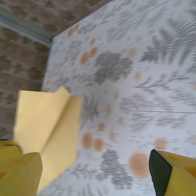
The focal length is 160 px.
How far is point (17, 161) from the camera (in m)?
0.08
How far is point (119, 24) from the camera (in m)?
0.39
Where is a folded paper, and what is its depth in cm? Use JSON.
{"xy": [40, 122], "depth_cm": 22.3}
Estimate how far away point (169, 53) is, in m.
0.27
